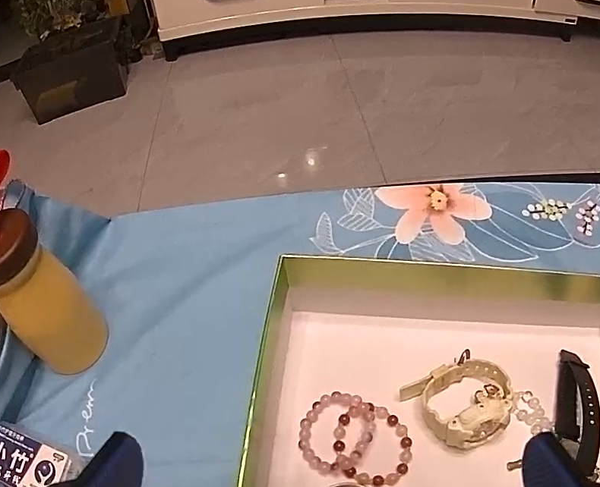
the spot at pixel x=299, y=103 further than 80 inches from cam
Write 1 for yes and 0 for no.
0
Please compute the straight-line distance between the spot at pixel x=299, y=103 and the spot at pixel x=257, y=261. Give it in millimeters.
Close to 1071 millimeters.
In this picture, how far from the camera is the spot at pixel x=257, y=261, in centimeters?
The camera is 41.2 centimeters from the spot at pixel x=257, y=261.
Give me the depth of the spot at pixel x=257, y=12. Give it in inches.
Close to 60.4 inches.
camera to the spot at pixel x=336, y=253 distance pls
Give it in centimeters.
41.4 centimeters, roughly.
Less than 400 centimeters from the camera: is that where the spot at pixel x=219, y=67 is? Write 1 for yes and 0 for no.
1
